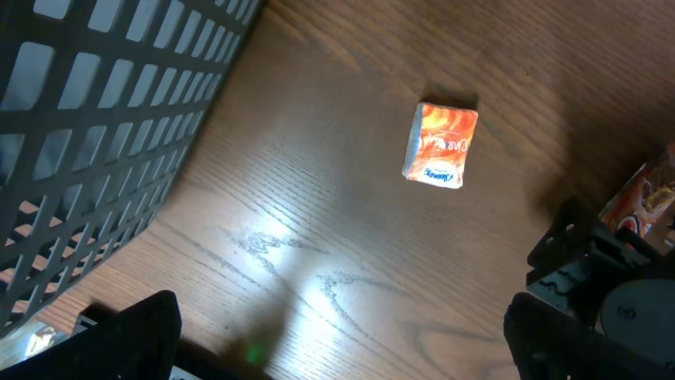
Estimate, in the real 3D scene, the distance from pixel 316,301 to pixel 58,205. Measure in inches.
about 10.7 inches
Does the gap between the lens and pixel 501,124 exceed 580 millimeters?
no
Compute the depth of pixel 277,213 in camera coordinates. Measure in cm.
about 37.5 centimeters
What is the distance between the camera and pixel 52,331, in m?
about 0.426 meters
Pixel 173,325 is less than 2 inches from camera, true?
no
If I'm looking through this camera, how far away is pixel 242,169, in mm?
about 366 millimeters
